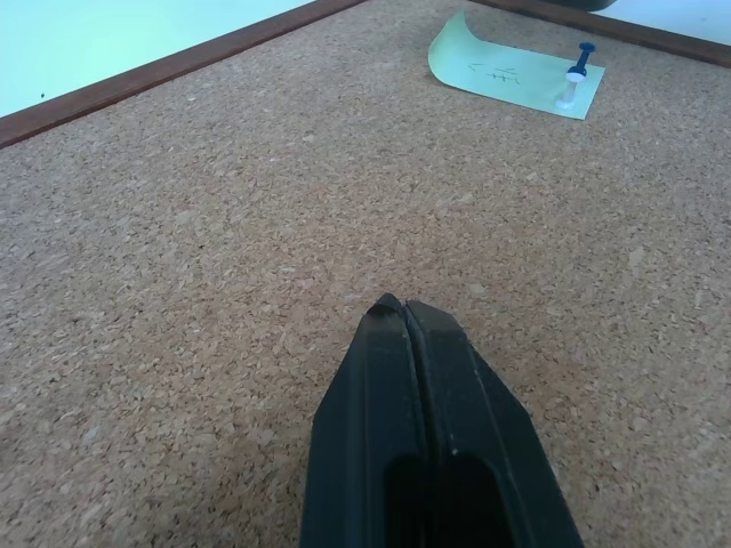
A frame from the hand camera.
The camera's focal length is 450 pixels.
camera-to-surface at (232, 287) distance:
11.5 cm
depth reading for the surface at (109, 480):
8.4 cm
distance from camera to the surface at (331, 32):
22.3 cm
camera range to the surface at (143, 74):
19.2 cm
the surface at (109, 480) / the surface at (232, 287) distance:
5.0 cm
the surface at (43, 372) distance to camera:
9.9 cm
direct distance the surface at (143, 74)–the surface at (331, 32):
9.2 cm
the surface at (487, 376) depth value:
7.3 cm
